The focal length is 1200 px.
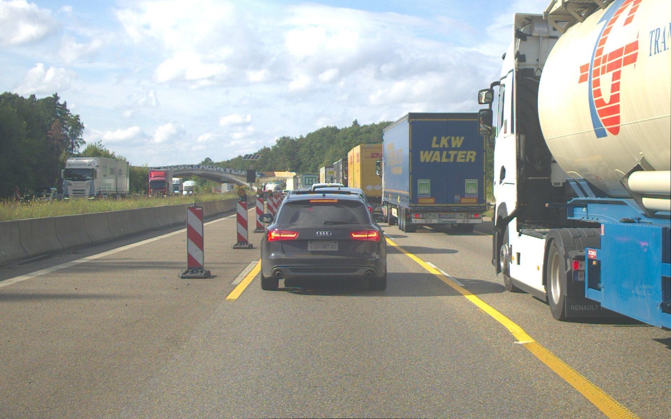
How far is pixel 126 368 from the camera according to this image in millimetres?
10148

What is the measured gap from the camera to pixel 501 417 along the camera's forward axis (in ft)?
26.4

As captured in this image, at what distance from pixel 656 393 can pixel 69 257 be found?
18370 mm

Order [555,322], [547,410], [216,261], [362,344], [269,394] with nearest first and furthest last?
[547,410] < [269,394] < [362,344] < [555,322] < [216,261]

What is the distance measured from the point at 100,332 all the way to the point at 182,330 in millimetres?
866

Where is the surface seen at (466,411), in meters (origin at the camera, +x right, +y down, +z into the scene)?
(0.91, 1.41, 8.23)

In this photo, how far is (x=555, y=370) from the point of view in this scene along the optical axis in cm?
1015

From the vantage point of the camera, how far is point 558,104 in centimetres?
1400

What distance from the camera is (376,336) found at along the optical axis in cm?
1238

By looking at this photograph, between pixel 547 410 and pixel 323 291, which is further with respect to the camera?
pixel 323 291

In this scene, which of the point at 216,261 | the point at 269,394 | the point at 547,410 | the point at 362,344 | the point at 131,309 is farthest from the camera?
the point at 216,261

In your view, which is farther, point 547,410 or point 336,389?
point 336,389

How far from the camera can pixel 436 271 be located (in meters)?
21.8

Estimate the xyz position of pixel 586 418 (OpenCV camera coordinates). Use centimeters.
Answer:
(170, 142, 802)

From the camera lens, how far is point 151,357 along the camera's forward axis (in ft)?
35.4

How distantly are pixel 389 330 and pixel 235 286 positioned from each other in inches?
235

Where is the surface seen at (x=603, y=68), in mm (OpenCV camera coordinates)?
(2585, -1299, 11483)

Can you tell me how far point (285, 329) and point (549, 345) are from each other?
2936mm

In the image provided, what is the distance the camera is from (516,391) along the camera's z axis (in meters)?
9.00

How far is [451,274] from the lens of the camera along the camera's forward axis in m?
20.9

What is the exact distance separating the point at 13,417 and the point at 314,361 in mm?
3359

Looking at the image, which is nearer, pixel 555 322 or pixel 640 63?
pixel 640 63

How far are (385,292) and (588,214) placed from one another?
350 centimetres
